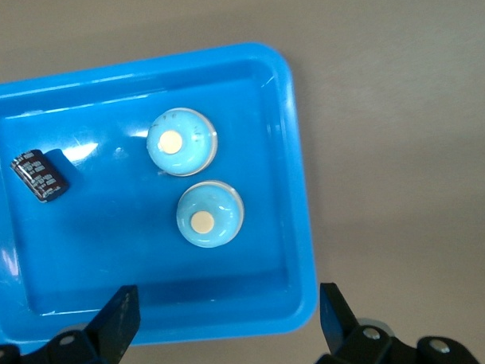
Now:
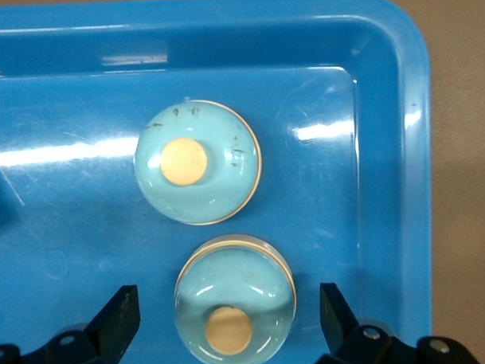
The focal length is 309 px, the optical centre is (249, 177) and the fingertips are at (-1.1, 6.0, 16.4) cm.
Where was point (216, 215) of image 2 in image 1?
[192, 168]
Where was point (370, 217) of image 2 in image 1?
[277, 160]
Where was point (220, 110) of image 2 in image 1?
[188, 113]
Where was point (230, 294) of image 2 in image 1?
[202, 205]
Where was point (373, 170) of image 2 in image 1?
[275, 134]
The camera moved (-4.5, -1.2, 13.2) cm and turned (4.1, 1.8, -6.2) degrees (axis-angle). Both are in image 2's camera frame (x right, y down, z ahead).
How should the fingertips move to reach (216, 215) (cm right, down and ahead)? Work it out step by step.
Match in image 1: (192, 168)
Lens distortion: small
Corrected for the turn = (192, 168) rotated by (-4.1, -1.8, 6.2) degrees = (182, 183)
Parallax in x = 182 − 216 = -34 px
Pixels from centre = 182 − 249 = -67 px
Depth = (focal length × move right − pixels from centre × move ahead) / parallax = (309 × (-4.5) − (-67) × 13.2) / (-34) = (-1390.5 − (-884.4)) / (-34) = -506.1 / (-34) = 14.9 cm
Right of the camera = (x − centre x) × depth / focal length = (216 − 249) × 14.9 / 309 = -1.6 cm
Down from the camera = (y − centre y) × depth / focal length = (215 − 177) × 14.9 / 309 = 1.8 cm
From the fingertips = (right, down, depth) − fingertips = (-1.6, 1.8, 14.9) − (-1.1, 6.0, 16.4) = (-0.5, -4.2, -1.5) cm
Is that point where the fingertips would close? no
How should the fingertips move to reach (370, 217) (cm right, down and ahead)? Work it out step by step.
Match in image 1: (277, 160)
Lens distortion: small
Corrected for the turn = (277, 160) rotated by (-4.1, -1.8, 6.2) degrees = (268, 185)
Parallax in x = 268 − 370 = -102 px
Pixels from centre = 268 − 249 = 19 px
Depth = (focal length × move right − pixels from centre × move ahead) / parallax = (309 × (-4.5) − 19 × 13.2) / (-102) = (-1390.5 − 250.8) / (-102) = -1641.3 / (-102) = 16.1 cm
Right of the camera = (x − centre x) × depth / focal length = (370 − 249) × 16.1 / 309 = 6.3 cm
Down from the camera = (y − centre y) × depth / focal length = (217 − 177) × 16.1 / 309 = 2.1 cm
From the fingertips = (right, down, depth) − fingertips = (6.3, 2.1, 16.1) − (-1.1, 6.0, 16.4) = (7.4, -3.9, -0.3) cm
Is that point where the fingertips would close? no
